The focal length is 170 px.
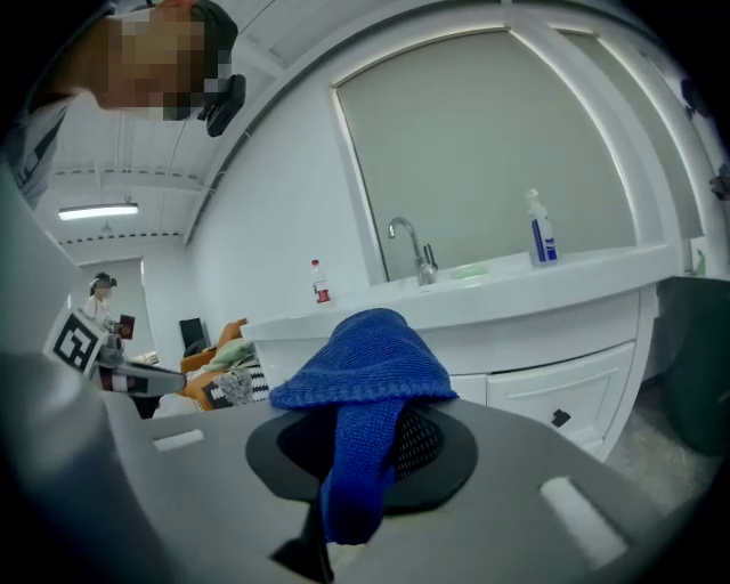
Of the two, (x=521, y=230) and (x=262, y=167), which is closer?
(x=521, y=230)

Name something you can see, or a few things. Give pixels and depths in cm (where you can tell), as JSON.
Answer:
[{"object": "cabinet", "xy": [549, 375]}, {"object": "cloth", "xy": [366, 375], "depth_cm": 7.0}]

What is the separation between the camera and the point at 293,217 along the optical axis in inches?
40.51

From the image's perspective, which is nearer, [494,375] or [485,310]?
[485,310]

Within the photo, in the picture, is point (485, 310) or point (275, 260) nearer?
point (485, 310)

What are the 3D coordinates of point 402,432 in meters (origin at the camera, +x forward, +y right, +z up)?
(0.070, 0.018, -0.067)

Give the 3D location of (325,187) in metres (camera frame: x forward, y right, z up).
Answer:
(0.887, -0.231, 0.619)

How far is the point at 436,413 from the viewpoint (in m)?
0.062

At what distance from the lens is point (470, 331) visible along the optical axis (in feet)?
0.751

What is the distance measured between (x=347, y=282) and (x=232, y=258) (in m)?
1.497

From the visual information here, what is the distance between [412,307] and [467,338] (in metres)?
0.101

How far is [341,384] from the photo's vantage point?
0.068 meters

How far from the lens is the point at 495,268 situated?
48.3cm

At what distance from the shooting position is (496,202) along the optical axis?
2.088ft

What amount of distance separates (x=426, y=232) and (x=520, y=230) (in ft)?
1.507

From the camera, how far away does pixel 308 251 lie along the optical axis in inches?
39.21

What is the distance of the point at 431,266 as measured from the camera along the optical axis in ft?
1.926

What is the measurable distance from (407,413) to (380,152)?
1196 mm
